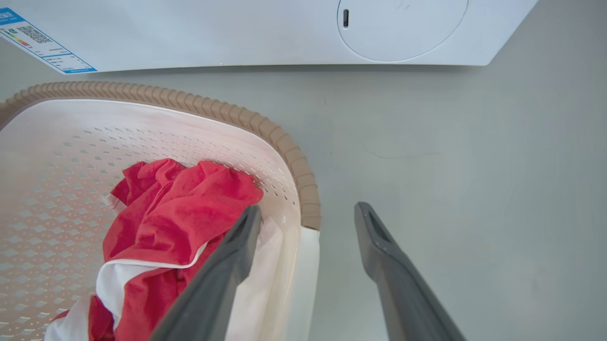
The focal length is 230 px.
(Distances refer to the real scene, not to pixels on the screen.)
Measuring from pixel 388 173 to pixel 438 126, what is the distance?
0.205ft

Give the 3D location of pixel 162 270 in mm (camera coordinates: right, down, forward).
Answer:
(-84, 60, 137)

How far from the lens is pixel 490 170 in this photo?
193 mm

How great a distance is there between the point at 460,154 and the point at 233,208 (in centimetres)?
19.2

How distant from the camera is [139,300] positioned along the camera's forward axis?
132 millimetres

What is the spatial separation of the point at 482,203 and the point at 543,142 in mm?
75

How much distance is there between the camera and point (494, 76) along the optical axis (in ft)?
0.675

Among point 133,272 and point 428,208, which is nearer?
point 133,272

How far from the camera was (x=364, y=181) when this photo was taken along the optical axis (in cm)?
20.7

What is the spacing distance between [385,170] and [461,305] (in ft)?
0.394

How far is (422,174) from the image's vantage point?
20.2cm

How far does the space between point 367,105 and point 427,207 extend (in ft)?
0.349

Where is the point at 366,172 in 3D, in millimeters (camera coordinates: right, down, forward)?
(57, 2, 209)

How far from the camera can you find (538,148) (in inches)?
7.41

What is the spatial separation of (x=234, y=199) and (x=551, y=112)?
27.2 centimetres

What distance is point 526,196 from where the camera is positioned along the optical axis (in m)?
0.184

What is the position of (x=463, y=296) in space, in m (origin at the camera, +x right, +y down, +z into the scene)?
(0.125, 0.099, 0.177)

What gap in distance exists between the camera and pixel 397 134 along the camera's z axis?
21.3cm

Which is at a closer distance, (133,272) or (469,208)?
(133,272)

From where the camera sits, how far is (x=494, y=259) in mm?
179
